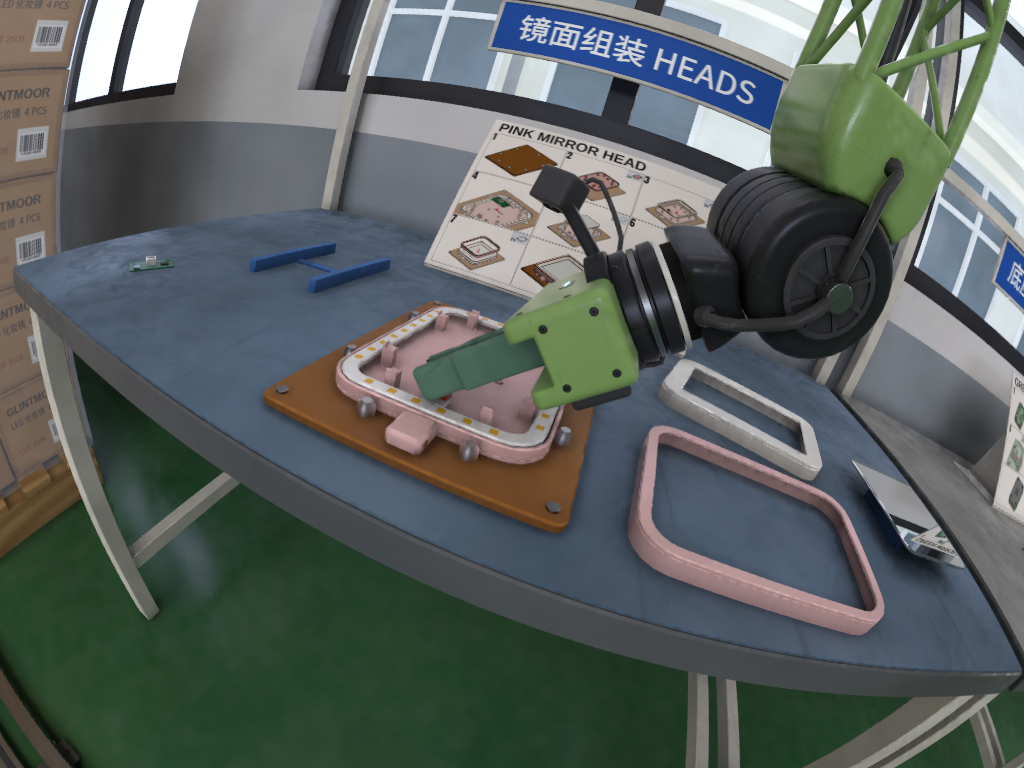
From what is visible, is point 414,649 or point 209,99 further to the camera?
point 209,99

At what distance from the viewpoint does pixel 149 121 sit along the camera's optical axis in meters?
1.012

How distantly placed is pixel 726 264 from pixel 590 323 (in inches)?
2.81

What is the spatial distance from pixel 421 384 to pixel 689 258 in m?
0.172

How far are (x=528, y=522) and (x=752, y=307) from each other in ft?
0.524

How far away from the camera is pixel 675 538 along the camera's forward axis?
251 millimetres

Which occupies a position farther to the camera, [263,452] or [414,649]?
[414,649]

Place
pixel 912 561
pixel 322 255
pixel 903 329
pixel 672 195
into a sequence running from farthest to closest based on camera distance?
pixel 903 329 > pixel 672 195 > pixel 322 255 > pixel 912 561

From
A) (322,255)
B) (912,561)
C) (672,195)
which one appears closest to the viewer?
(912,561)

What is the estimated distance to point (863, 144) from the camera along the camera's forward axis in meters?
0.124

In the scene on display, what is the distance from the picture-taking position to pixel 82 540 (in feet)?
2.301

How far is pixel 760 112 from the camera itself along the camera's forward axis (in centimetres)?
63.0

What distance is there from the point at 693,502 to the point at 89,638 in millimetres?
1201

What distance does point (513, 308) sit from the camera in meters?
0.579

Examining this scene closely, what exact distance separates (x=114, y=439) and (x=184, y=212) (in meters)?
0.805

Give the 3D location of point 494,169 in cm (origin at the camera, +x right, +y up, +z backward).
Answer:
(-2.9, 35.6, -66.5)

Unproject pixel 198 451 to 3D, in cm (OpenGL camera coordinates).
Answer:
(-20.9, -4.5, -23.6)

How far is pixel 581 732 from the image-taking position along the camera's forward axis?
2.488 feet

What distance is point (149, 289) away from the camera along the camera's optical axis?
13.53 inches

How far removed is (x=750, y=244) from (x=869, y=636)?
0.894ft

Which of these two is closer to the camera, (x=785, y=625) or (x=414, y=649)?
(x=785, y=625)

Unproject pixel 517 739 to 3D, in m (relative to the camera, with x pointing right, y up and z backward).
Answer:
(0.012, -0.762, -0.720)

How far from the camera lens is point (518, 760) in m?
0.674
